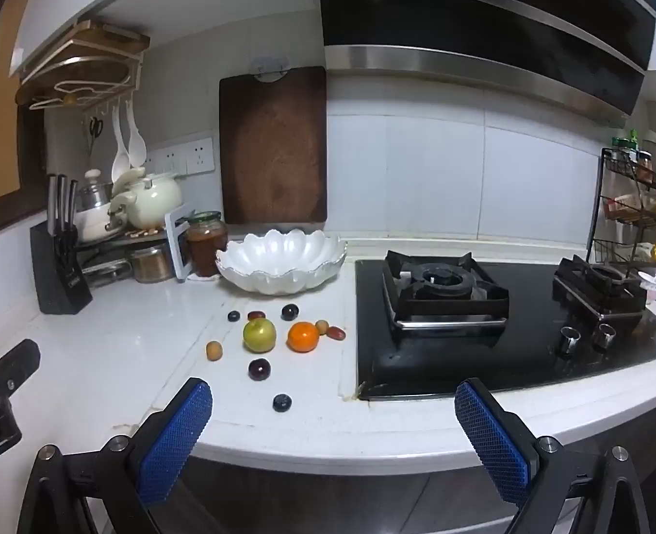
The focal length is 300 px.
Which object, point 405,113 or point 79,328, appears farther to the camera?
point 405,113

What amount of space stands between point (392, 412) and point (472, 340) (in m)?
0.19

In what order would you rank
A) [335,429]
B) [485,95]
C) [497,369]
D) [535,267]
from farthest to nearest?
[535,267] → [485,95] → [497,369] → [335,429]

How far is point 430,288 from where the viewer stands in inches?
19.10

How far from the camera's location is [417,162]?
69.1 cm

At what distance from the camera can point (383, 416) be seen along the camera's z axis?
0.30m

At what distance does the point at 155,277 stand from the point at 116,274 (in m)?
0.20

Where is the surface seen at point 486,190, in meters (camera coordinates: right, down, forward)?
(0.418, -0.209, 0.699)

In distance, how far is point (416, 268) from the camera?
21.96 inches

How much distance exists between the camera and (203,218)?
63.1cm

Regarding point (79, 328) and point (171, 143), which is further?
point (171, 143)

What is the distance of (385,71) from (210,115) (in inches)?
17.82

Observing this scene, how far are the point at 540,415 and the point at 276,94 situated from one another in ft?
2.60

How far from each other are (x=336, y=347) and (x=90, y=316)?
55.7cm

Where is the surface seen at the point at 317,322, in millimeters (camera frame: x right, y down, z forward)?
(-17, 85, 455)

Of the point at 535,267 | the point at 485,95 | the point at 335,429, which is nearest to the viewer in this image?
the point at 335,429

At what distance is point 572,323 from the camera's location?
0.42 m

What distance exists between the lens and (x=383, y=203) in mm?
740

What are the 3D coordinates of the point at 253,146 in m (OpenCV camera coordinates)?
(-0.183, -0.298, 0.678)

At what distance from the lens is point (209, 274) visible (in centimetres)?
67.6

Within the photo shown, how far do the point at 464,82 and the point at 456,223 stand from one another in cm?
38.1

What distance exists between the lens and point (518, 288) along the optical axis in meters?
0.57

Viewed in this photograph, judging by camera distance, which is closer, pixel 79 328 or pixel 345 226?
pixel 79 328
